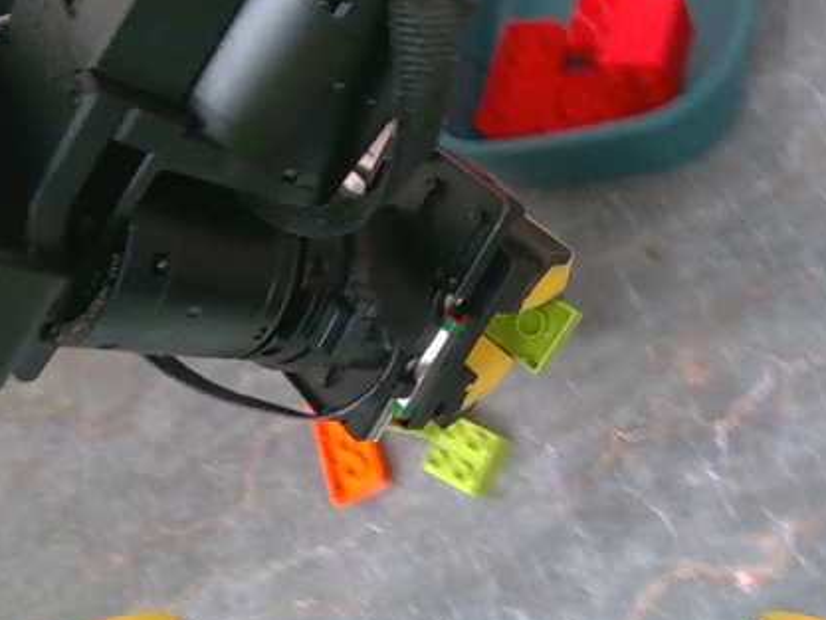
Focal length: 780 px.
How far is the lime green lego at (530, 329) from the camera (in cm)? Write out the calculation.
Physical size ≈ 2.9 cm
Edge pixels: (512, 353), (554, 301)
Size in the image = sqrt((554 - 512)^2 + (353 - 301)^2) = 67 px
Distance = focal length * physical size / size in the image = 780 * 2.9 / 67 = 33.8 cm
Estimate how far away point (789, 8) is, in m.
0.378
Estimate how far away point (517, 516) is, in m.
0.379
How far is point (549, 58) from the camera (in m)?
0.410
